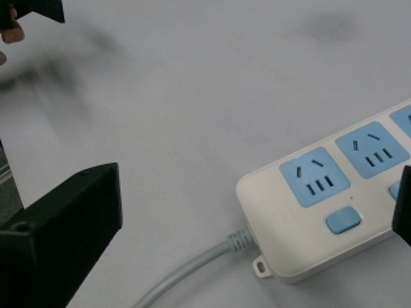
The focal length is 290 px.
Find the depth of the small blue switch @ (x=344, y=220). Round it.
16 cm
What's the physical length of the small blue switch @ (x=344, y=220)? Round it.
2 cm
